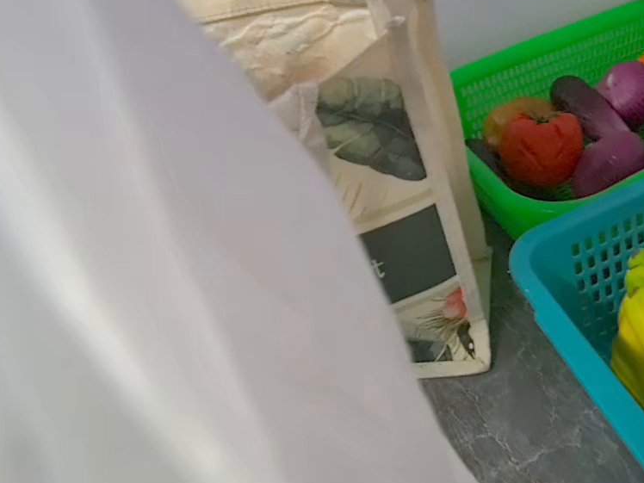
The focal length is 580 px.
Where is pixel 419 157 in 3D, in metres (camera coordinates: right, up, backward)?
(0.060, 0.046, -0.340)

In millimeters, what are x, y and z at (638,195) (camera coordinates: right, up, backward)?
(215, 30, -356)

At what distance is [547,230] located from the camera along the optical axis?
358 millimetres

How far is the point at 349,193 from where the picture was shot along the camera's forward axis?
34.3 cm

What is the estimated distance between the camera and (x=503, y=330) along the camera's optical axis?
0.444m

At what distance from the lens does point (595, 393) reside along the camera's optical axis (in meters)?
0.269

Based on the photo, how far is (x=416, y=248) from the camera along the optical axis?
1.219 feet

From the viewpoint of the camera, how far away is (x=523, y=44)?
1.898 feet

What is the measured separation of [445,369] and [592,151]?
227mm

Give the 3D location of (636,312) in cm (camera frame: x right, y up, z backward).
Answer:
(16.6, -3.6, -27.6)

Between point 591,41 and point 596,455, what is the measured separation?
0.437 meters

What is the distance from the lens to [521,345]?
427 mm

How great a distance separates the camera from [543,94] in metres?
0.598

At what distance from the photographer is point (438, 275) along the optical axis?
388 mm

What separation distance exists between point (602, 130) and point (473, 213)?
20.6 cm

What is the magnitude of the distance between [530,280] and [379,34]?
0.519 feet
